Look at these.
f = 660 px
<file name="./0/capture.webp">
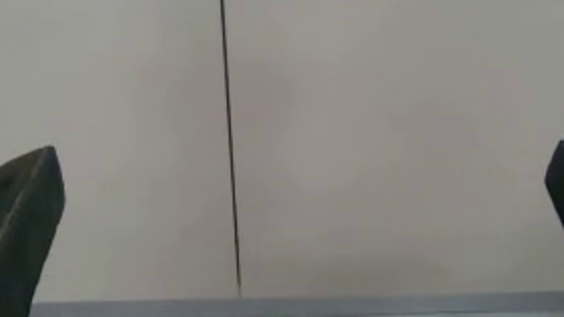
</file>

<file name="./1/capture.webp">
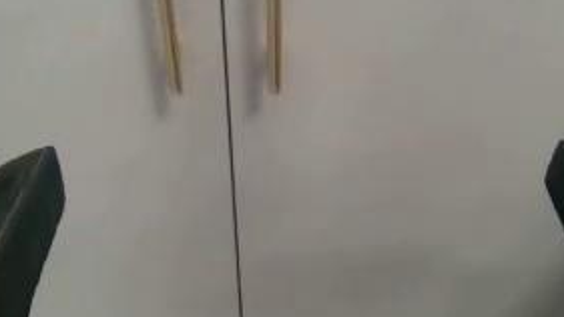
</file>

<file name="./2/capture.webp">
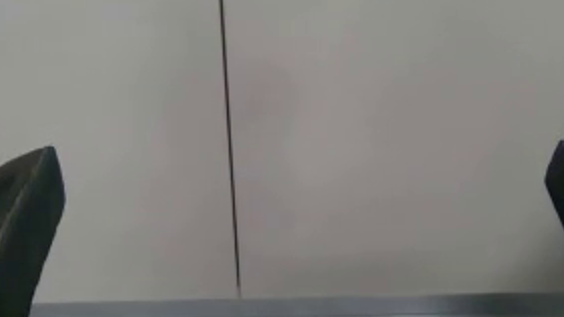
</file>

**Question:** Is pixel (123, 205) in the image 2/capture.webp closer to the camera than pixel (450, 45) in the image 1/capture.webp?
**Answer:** No.

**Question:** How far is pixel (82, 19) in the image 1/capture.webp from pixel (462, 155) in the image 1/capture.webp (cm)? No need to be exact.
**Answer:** 35 cm.

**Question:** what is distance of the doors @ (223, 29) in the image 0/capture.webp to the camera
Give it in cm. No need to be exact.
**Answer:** 52 cm.

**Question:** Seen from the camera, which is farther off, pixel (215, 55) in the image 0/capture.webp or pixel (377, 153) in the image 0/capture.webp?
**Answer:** Pixel (377, 153) in the image 0/capture.webp.

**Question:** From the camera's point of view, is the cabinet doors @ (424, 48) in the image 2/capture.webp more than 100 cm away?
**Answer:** No.

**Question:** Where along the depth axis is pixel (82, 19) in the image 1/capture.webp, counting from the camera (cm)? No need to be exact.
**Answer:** 50 cm.

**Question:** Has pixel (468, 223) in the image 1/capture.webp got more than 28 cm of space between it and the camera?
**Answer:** Yes.

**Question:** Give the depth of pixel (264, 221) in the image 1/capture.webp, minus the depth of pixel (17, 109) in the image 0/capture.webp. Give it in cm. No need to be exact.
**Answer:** 10 cm.

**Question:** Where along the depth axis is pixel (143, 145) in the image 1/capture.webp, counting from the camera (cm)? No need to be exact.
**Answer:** 58 cm.

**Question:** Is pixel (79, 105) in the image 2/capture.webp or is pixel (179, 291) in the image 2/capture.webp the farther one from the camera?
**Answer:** Pixel (179, 291) in the image 2/capture.webp.

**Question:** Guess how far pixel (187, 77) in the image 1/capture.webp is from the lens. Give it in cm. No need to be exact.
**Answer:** 54 cm.

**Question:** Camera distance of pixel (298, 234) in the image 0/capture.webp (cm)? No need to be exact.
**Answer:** 68 cm.

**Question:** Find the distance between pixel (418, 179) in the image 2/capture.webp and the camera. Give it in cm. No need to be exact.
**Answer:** 63 cm.

